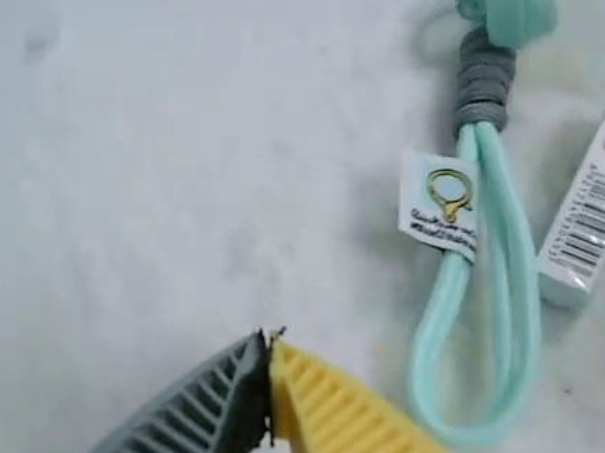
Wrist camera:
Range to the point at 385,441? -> approximately 9.9cm
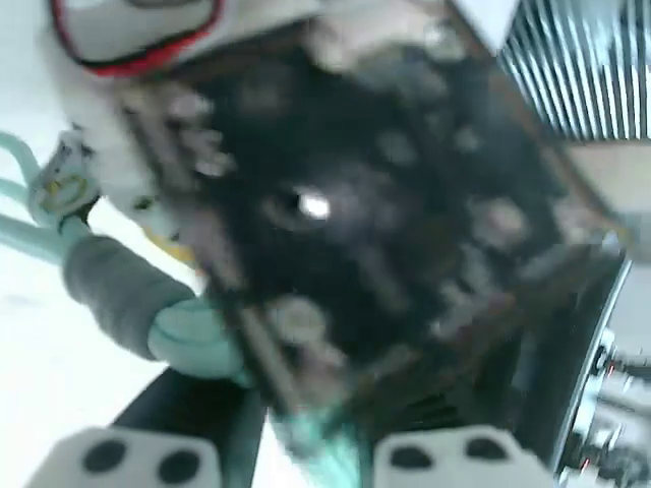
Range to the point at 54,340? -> approximately 24.9cm
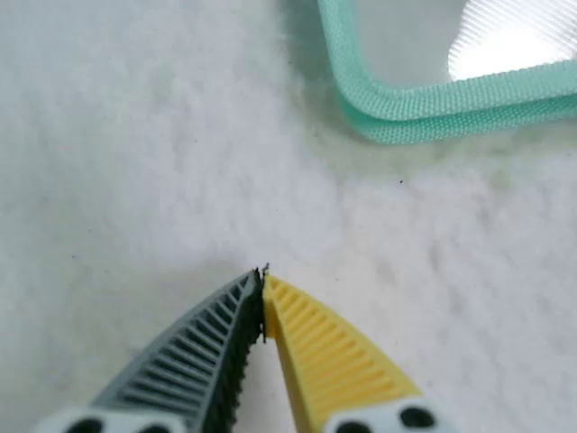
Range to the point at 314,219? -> approximately 14.7cm
